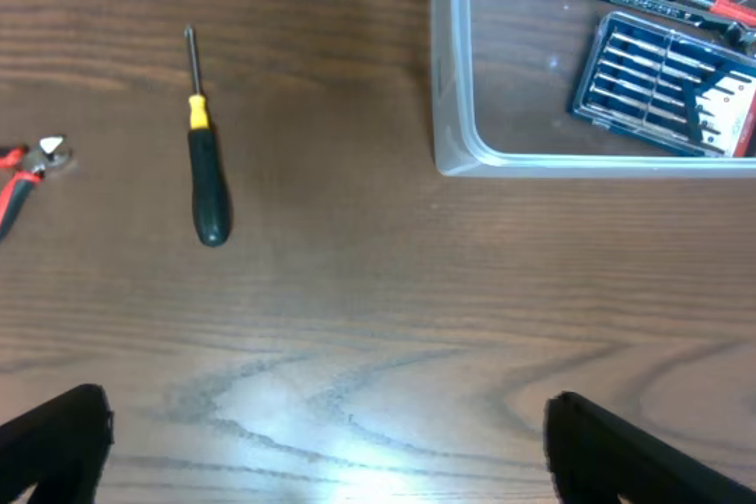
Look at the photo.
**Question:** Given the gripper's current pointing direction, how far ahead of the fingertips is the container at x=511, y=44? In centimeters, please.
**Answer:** 28.0

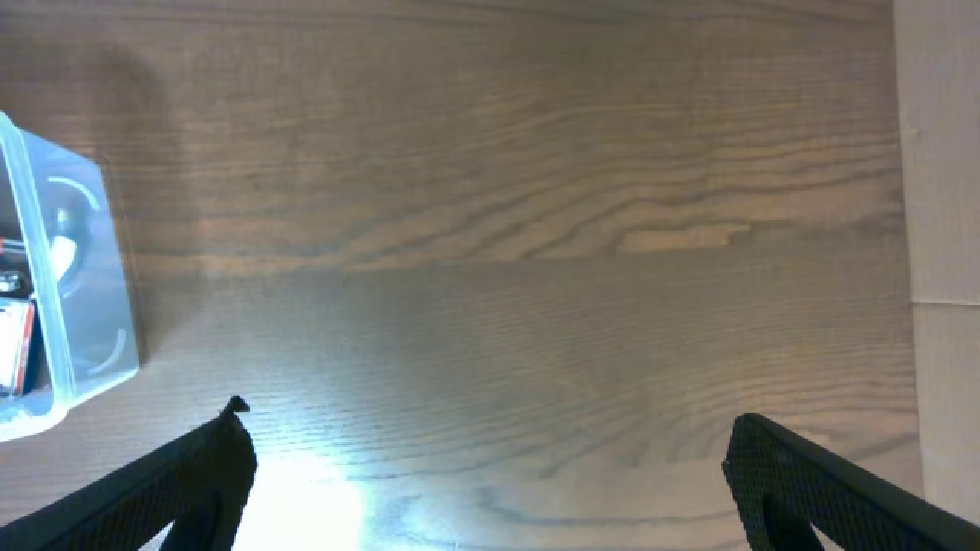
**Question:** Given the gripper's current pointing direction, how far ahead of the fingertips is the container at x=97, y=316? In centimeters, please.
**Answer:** 21.2

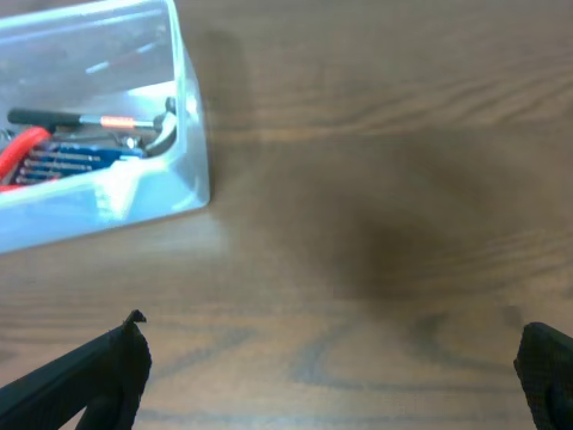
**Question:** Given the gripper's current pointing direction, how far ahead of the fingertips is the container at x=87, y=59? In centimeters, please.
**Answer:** 32.3

